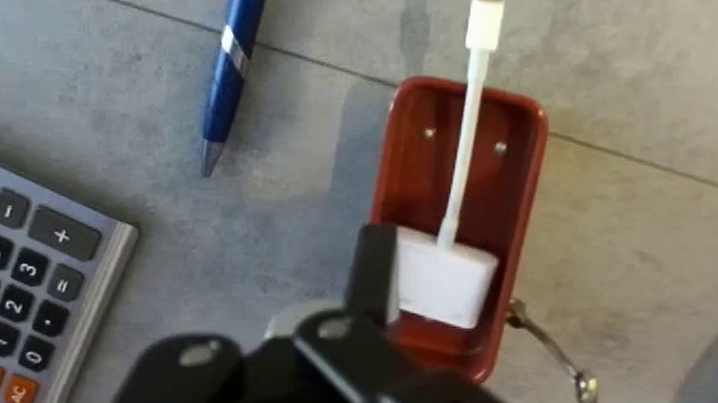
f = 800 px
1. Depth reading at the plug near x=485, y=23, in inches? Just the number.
10.1
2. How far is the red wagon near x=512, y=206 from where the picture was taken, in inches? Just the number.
10.8
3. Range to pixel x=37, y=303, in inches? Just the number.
13.5
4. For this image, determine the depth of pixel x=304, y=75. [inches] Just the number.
12.0
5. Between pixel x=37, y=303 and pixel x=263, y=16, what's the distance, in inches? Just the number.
5.9
